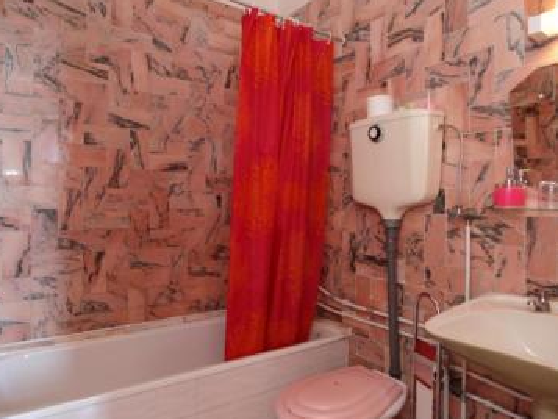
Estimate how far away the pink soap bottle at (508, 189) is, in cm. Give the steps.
Opposite edges: (510, 168), (510, 209)
Real size ≈ 13.0 cm
Size in the image = 209 - 168 = 41 px
Focal length ≈ 340 px
Distance = focal length × real size / size in the image = 340 × 13.0 / 41 = 107.8 cm
